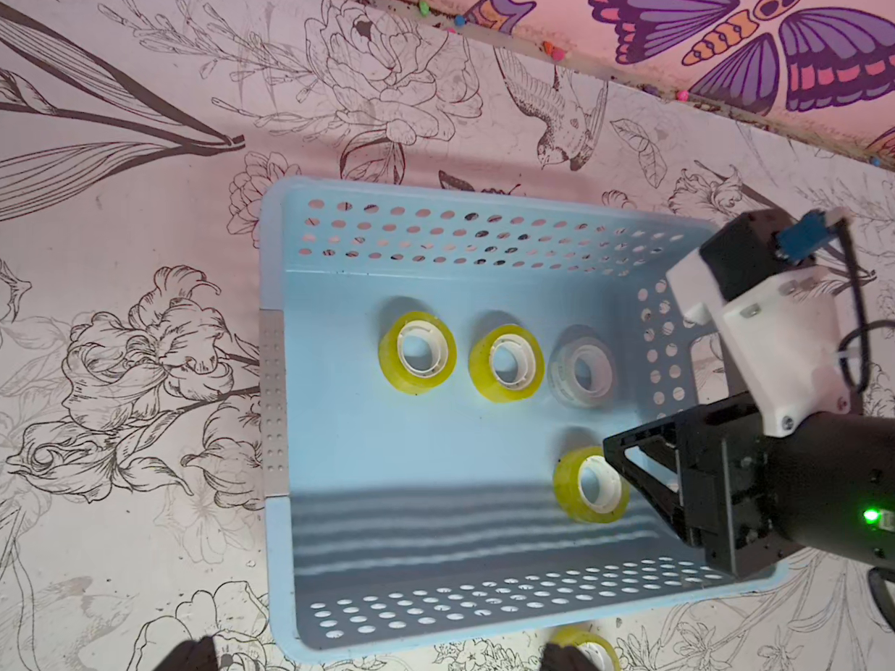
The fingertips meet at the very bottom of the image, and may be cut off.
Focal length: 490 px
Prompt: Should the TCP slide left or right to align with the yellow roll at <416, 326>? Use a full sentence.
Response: In the photo, the yellow roll at <416, 326> is found to the right of the gripper.

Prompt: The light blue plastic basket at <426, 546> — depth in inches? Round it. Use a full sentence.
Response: The camera's distance to the light blue plastic basket comes out to 12 inches.

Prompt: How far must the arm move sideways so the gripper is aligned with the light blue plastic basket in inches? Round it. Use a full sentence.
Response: The side offset from the fingertips to the light blue plastic basket works out to 1 inch to the right.

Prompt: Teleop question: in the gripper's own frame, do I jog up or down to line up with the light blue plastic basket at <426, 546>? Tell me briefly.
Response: Shift down.

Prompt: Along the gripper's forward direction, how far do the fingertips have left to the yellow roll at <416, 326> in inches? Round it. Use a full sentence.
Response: Moving straight along its axis, the tool tip reaches the level of the yellow roll at <416, 326> after 9 inches.

